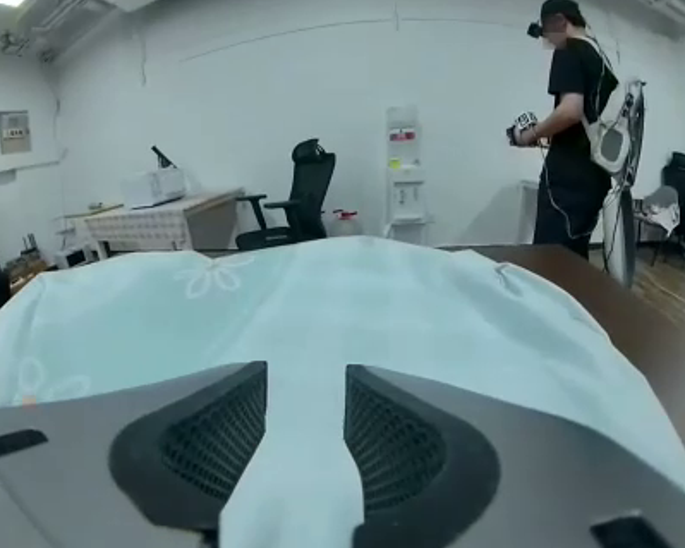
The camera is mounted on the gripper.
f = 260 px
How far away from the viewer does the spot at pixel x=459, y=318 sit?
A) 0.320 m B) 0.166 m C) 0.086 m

A

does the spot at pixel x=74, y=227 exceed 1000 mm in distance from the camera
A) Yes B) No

A

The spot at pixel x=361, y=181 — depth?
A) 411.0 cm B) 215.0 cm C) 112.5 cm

B

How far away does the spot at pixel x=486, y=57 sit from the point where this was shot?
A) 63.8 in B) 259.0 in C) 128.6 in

A

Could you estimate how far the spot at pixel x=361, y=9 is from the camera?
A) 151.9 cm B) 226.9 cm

A

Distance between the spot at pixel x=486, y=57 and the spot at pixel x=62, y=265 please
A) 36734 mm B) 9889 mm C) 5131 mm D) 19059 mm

C

